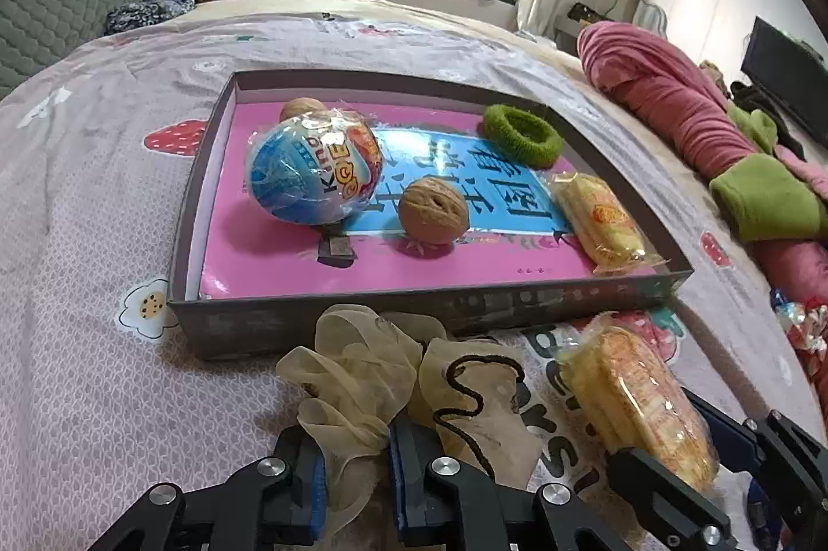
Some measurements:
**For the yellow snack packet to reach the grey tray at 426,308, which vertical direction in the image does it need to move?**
down

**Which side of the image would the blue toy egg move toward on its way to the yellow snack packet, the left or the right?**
right

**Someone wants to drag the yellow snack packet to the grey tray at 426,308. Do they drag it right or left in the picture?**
left

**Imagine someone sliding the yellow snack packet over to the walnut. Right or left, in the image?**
left

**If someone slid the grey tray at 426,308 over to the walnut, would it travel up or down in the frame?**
up

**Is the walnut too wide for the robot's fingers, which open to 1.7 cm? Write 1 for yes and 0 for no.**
1

